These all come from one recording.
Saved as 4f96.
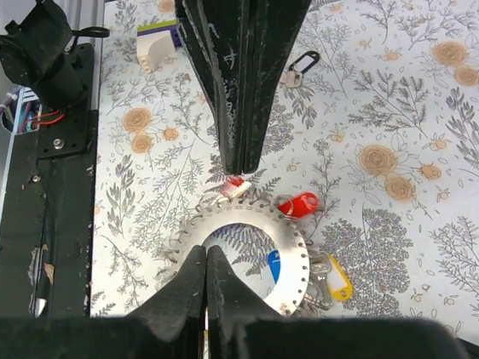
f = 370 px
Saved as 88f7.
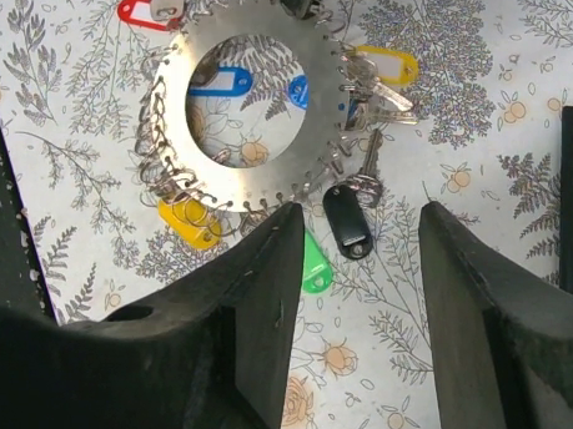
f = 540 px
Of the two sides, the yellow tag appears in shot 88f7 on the left.
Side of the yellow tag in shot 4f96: right.
